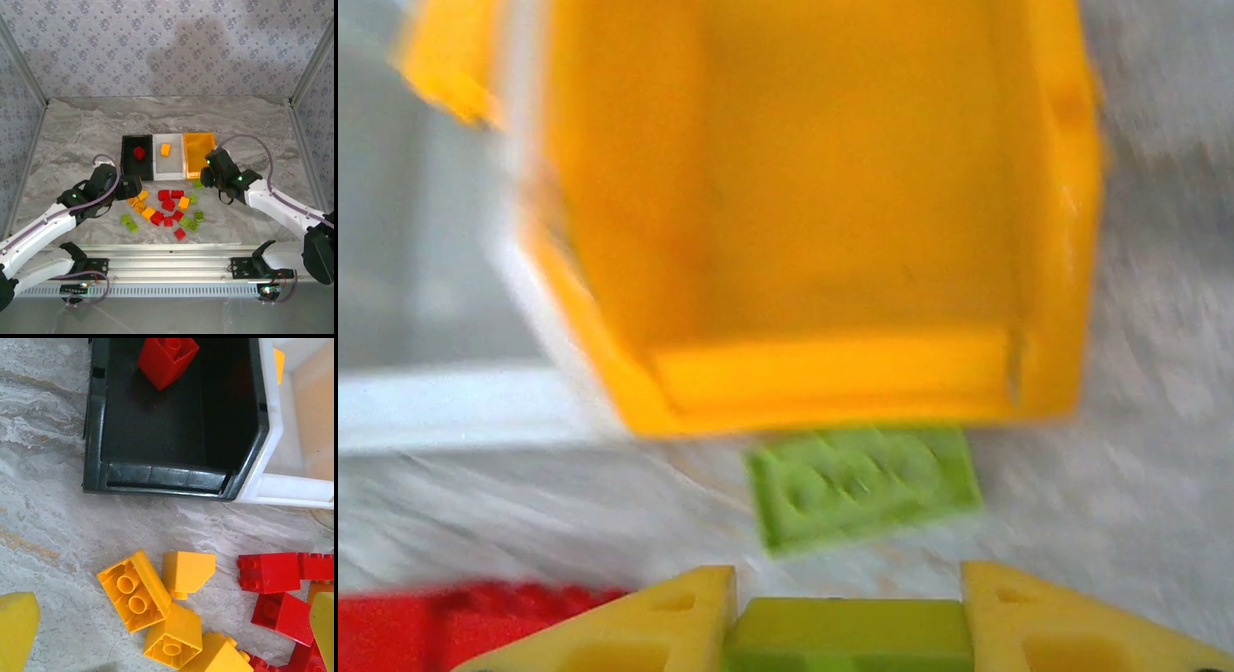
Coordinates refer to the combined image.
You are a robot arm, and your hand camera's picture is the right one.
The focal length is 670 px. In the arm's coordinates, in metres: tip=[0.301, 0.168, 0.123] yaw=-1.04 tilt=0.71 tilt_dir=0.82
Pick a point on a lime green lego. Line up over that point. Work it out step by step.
Lime green lego: at (842, 662)
Spot straight below the gripper: (845, 599)
Offset right in the image ≈ 0.005 m
Offset up in the image ≈ -0.004 m
Image right, in the arm's axes = (cos(yaw), sin(yaw)) = (cos(-1.04), sin(-1.04)) = (0.506, -0.862)
Image up, in the arm's axes = (-sin(yaw), cos(yaw)) = (0.862, 0.506)
Move = offset right × image right + offset up × image up = 0.005 × (0.506, -0.862) + (-0.004) × (0.862, 0.506) = (-0.001, -0.006) m
Target = tip + move = (0.301, 0.168) + (-0.001, -0.006) = (0.300, 0.162) m
Length of the move = √((-0.001)² + (-0.006)²) = 0.006 m
Lined up before moving (within 0.02 m)? 0.006 < 0.02, so yes
